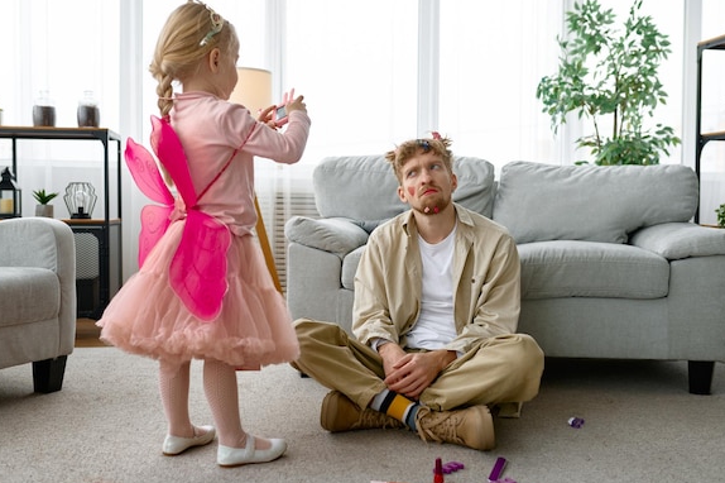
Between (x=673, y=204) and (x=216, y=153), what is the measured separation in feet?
6.17

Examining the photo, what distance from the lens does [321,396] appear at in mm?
2375

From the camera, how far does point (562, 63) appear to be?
4.59 m

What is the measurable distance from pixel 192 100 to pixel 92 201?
2.82m

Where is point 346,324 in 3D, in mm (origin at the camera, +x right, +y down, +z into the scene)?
(-52, 275, 2535)

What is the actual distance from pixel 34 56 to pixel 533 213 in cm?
291

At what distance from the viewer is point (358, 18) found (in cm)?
457

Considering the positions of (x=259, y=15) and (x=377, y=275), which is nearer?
(x=377, y=275)

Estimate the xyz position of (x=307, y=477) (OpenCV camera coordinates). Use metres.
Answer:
(-0.12, 0.51, 1.64)

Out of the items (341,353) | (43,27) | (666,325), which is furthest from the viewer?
(43,27)

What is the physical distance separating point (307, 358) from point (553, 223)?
1.32 metres

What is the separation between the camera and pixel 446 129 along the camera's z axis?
15.5ft

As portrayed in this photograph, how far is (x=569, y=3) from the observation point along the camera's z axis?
475 cm

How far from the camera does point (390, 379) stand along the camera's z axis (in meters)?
1.95

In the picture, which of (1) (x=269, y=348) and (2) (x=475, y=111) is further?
(2) (x=475, y=111)

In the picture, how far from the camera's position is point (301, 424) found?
2.06 m

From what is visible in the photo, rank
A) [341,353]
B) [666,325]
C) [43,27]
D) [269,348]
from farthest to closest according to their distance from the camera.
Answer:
[43,27] > [666,325] > [341,353] > [269,348]

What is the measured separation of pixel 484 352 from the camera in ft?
6.40

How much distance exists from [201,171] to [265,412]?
2.66 feet

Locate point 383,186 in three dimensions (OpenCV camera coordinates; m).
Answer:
(0.08, -0.22, 3.07)

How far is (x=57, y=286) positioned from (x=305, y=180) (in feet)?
7.63

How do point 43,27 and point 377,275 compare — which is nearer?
point 377,275

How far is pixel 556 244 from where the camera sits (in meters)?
2.60
